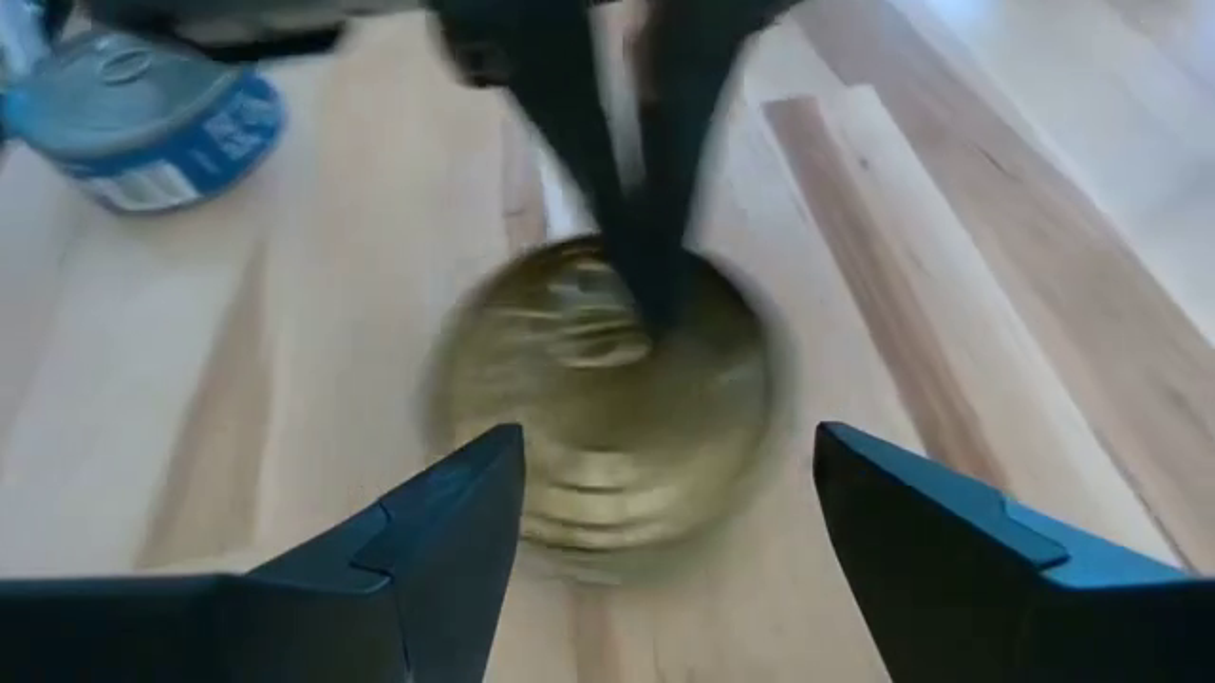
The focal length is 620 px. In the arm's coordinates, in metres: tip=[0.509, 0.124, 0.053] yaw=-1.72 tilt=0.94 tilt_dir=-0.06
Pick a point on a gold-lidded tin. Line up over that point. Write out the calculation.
Gold-lidded tin: pixel (648, 418)
Spot straight below the gripper: (687, 523)
Error right in the picture ≈ -0.009 m
Error up in the picture ≈ 0.023 m
Picture right, in the arm's axes = (cos(yaw), sin(yaw)) = (cos(-1.72), sin(-1.72)) = (-0.149, -0.989)
Picture up, in the arm's axes = (-sin(yaw), cos(yaw)) = (0.989, -0.149)
Move = error right · picture right + error up · picture up = -0.009 · (-0.149, -0.989) + 0.023 · (0.989, -0.149) = (0.024, 0.005) m
Goal = tip + move = (0.509, 0.124) + (0.024, 0.005) = (0.533, 0.129) m
Distance to move = √(0.024² + 0.005²) = 0.025 m
Lined up before moving (within 0.02 m)? 0.025 ≥ 0.02, so no
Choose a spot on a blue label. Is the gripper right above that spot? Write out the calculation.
Blue label: pixel (162, 177)
Spot straight below the gripper: (687, 523)
Error right in the picture ≈ -0.182 m
Error up in the picture ≈ 0.127 m
Picture right, in the arm's axes = (cos(yaw), sin(yaw)) = (cos(-1.72), sin(-1.72)) = (-0.149, -0.989)
Picture up, in the arm's axes = (-sin(yaw), cos(yaw)) = (0.989, -0.149)
Move = error right · picture right + error up · picture up = -0.182 · (-0.149, -0.989) + 0.127 · (0.989, -0.149) = (0.153, 0.161) m
Goal = tip + move = (0.509, 0.124) + (0.153, 0.161) = (0.662, 0.285) m
Distance to move = √(0.153² + 0.161²) = 0.222 m
Lined up (within 0.02 m)? 0.222 ≥ 0.02, so no
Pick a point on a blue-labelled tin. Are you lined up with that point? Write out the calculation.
Blue-labelled tin: pixel (154, 122)
Spot straight below the gripper: (687, 523)
Error right in the picture ≈ -0.178 m
Error up in the picture ≈ 0.138 m
Picture right, in the arm's axes = (cos(yaw), sin(yaw)) = (cos(-1.72), sin(-1.72)) = (-0.149, -0.989)
Picture up, in the arm's axes = (-sin(yaw), cos(yaw)) = (0.989, -0.149)
Move = error right · picture right + error up · picture up = -0.178 · (-0.149, -0.989) + 0.138 · (0.989, -0.149) = (0.163, 0.155) m
Goal = tip + move = (0.509, 0.124) + (0.163, 0.155) = (0.672, 0.279) m
Distance to move = √(0.163² + 0.155²) = 0.225 m
Lined up (within 0.02 m)? 0.225 ≥ 0.02, so no
